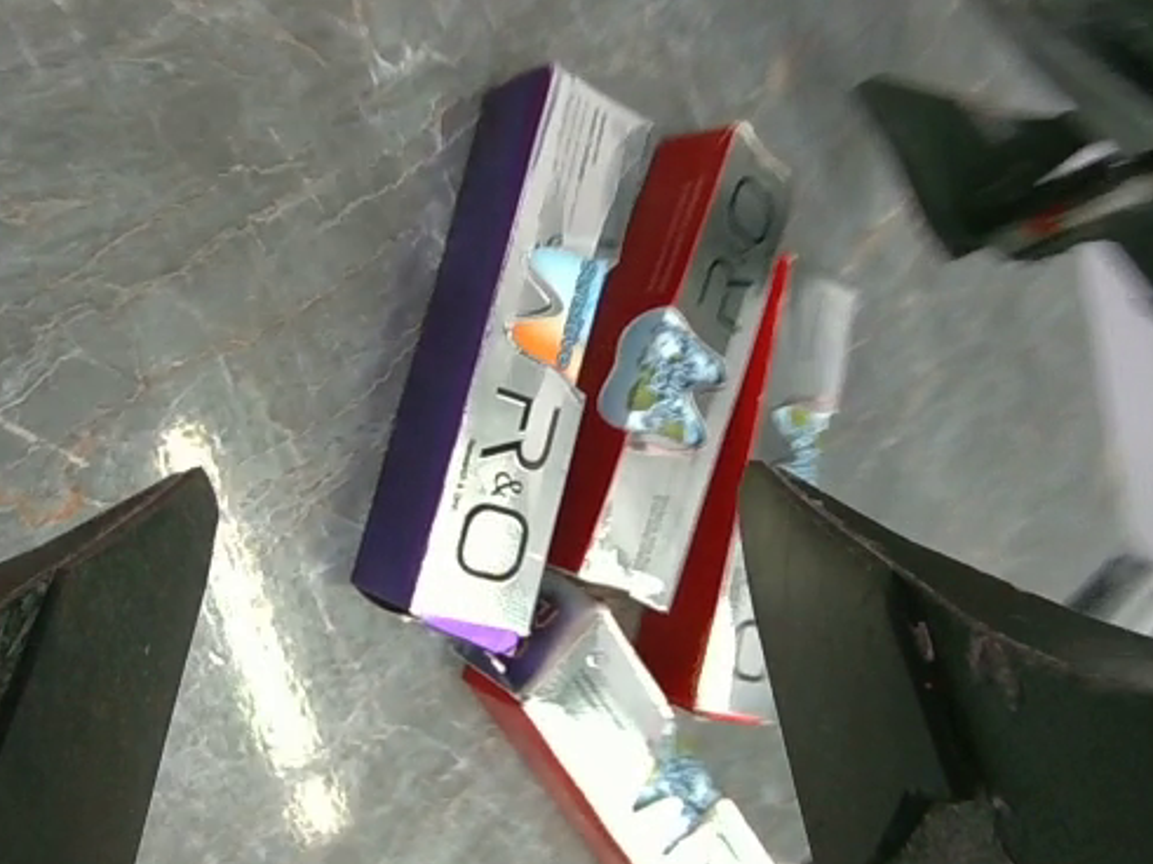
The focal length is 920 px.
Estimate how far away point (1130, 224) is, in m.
0.317
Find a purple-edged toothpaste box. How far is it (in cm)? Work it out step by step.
Pixel: (463, 508)
Edge pixels: (434, 625), (579, 81)
Size in the image = √((579 − 434)² + (625 − 81)²) = 563 px
Real size ≈ 18.7 cm
Depth = focal length × real size / size in the image = 920 × 18.7 / 563 = 30.6 cm
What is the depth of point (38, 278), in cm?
26.0
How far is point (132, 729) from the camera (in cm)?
11.5
